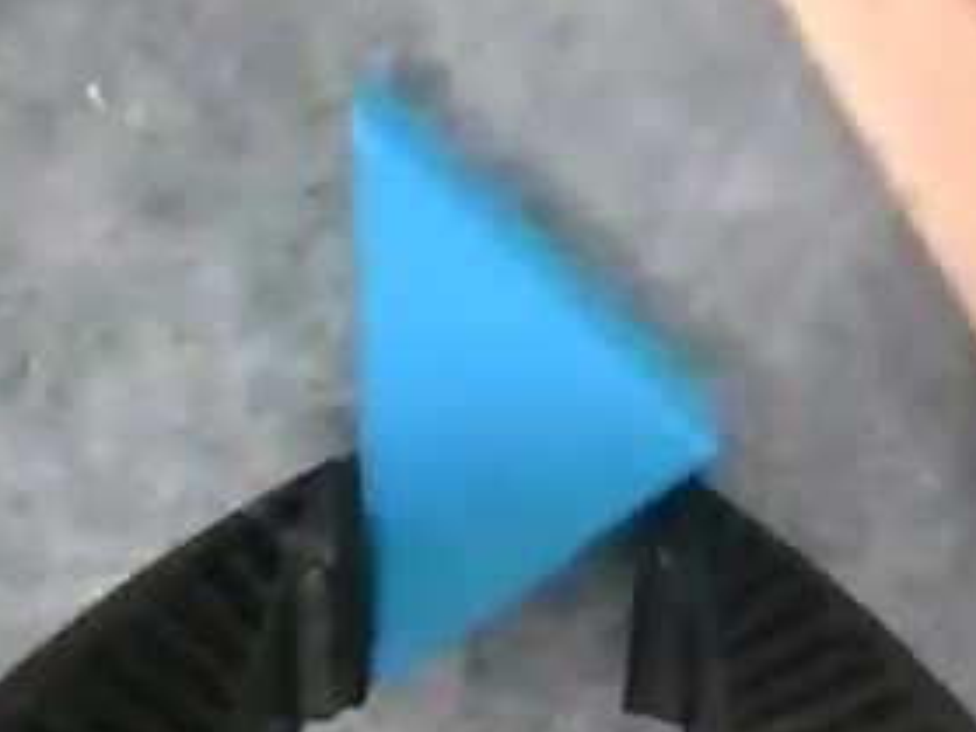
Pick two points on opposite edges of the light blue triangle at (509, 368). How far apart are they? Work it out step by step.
True size ≈ 2.4 cm
Endpoints: (355, 379), (683, 357)
Apparent size = √((683 − 355)² + (379 − 357)²) = 329 px
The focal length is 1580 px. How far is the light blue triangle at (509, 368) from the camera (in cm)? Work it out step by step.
Depth = focal length × true size / apparent size = 1580 × 2.4 / 329 = 11.5 cm
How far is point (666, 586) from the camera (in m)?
0.109
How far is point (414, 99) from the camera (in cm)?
10.5
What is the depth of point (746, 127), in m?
0.106
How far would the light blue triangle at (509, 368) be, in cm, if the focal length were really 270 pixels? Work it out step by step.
Depth = focal length × true size / apparent size = 270 × 2.4 / 329 = 2.0 cm
